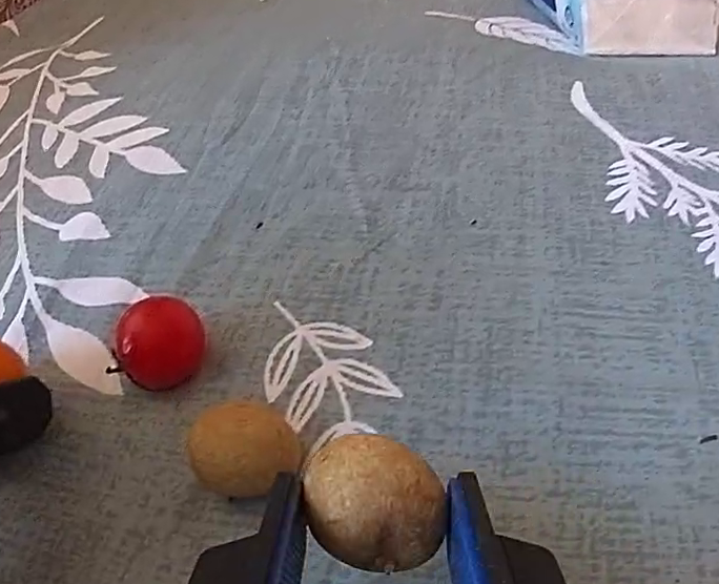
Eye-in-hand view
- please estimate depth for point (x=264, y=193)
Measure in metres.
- Maybe 0.259 metres.
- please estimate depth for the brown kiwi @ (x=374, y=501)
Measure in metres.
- Maybe 0.106 metres.
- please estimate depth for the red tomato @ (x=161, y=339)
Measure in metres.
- Maybe 0.181 metres.
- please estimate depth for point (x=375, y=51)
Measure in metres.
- Maybe 0.342 metres.
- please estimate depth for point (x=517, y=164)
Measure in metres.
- Maybe 0.257 metres.
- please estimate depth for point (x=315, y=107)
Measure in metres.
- Maybe 0.305 metres.
